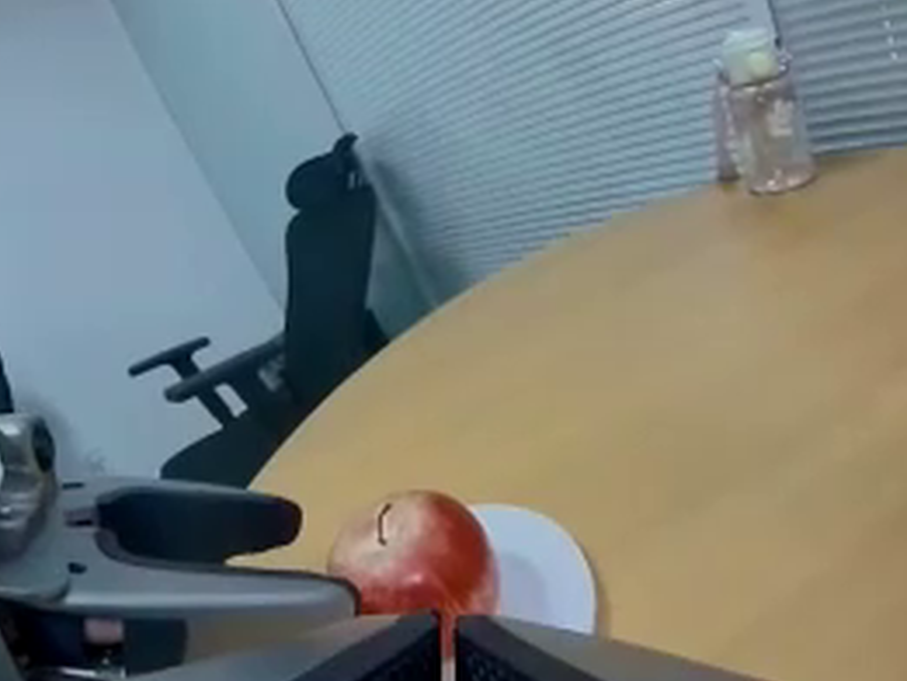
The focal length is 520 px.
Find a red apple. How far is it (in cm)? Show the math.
Position in the image: (418, 550)
Endpoints: (331, 554), (491, 554)
Size in pixels = 491 - 331 = 160 px
True size ≈ 6.9 cm
Distance from the camera = focal length * true size / size in pixels = 520 * 6.9 / 160 = 22.4 cm
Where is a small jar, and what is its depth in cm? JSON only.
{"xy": [759, 102], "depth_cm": 50.1}
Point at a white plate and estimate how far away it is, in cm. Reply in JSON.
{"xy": [550, 581], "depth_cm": 23.9}
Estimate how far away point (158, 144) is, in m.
2.025
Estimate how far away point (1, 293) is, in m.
1.773
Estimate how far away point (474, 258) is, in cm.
136.8
